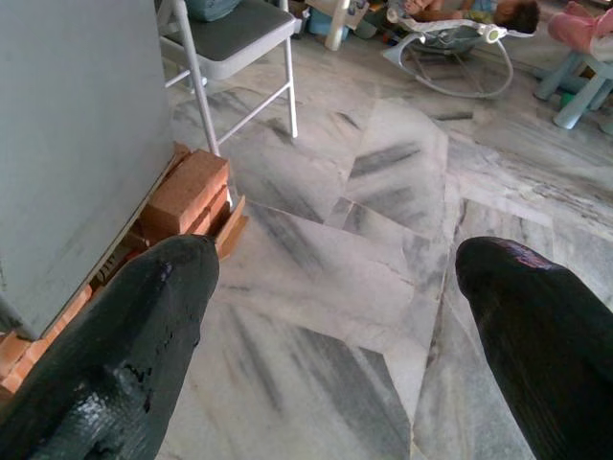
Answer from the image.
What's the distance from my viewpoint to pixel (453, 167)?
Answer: I'd say 54.2 inches.
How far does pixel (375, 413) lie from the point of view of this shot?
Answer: Its depth is about 30.9 inches.
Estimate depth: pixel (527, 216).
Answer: Looks like 50.4 inches.
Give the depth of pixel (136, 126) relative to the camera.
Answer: That's 25.6 inches.
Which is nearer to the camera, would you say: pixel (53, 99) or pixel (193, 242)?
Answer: Closer: pixel (193, 242)
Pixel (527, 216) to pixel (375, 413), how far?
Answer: About 34.4 inches.
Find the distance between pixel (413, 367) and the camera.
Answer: I'd say 33.8 inches.
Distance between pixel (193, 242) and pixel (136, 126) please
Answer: Just about 25.1 inches.
